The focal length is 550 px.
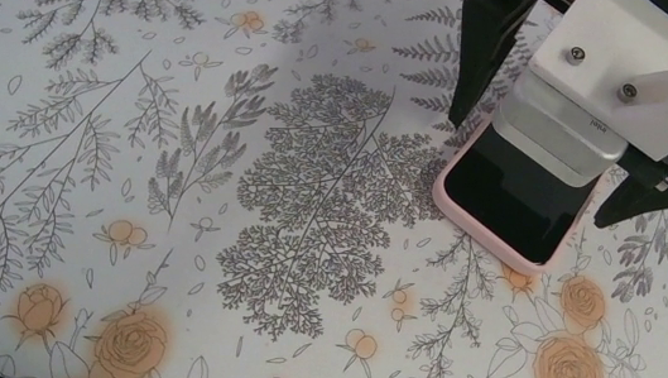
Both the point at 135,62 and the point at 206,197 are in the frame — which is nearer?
the point at 206,197

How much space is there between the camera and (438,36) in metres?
0.351

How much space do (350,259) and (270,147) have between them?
0.072 m

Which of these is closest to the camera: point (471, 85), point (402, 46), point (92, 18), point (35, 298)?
point (35, 298)

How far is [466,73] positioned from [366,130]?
0.221 ft

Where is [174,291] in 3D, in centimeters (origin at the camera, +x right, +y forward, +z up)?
(-6.9, 24.6, -4.5)

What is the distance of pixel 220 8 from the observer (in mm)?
328

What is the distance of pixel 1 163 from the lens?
10.29 inches

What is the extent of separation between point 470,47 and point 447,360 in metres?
0.146

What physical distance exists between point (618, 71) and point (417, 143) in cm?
14.5

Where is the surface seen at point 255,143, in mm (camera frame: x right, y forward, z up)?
(-39, 289, 23)

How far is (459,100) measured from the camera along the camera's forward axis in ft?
0.908

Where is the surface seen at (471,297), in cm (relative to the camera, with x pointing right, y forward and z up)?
(6.9, 26.7, -5.5)

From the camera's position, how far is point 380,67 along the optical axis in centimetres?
32.9

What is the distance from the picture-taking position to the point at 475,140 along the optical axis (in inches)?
11.84

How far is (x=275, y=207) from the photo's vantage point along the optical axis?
0.897 ft

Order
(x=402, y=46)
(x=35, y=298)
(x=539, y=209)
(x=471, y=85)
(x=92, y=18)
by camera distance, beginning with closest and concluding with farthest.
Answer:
(x=35, y=298), (x=471, y=85), (x=539, y=209), (x=92, y=18), (x=402, y=46)

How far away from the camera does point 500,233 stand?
27.5 centimetres

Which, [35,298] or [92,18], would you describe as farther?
[92,18]

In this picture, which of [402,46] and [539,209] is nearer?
[539,209]

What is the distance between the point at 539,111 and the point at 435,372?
134 millimetres

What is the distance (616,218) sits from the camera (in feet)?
0.857

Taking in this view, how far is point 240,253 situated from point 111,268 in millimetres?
54
